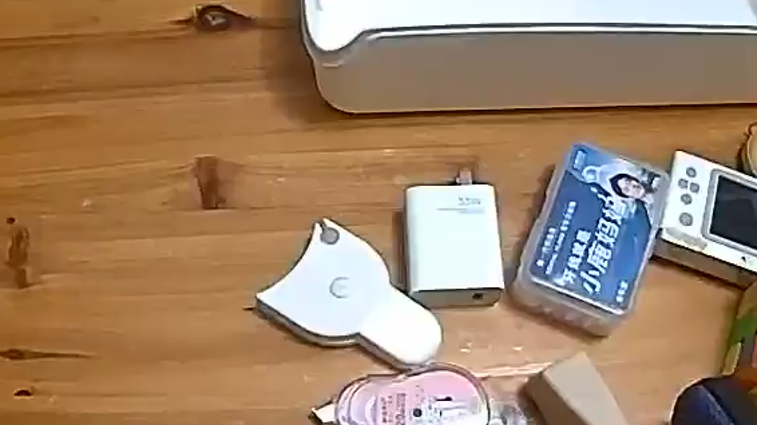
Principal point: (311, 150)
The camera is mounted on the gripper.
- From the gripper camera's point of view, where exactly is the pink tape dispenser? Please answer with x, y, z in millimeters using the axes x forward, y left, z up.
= (351, -47, -119)
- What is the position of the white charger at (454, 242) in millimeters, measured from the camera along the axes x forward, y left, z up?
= (384, -63, -44)
